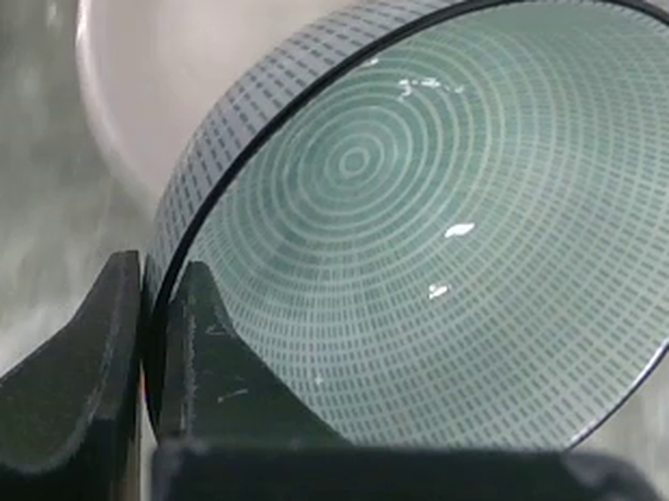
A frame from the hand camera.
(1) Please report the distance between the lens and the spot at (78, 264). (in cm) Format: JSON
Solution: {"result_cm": 26.2}
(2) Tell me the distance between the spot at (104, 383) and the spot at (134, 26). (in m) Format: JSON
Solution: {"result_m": 0.175}
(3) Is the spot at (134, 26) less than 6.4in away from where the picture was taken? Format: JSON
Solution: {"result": false}
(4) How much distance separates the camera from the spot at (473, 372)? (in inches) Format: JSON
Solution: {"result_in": 7.5}
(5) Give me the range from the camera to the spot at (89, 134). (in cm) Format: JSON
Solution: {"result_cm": 25.1}
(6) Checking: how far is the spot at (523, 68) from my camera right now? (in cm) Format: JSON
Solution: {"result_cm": 16.8}
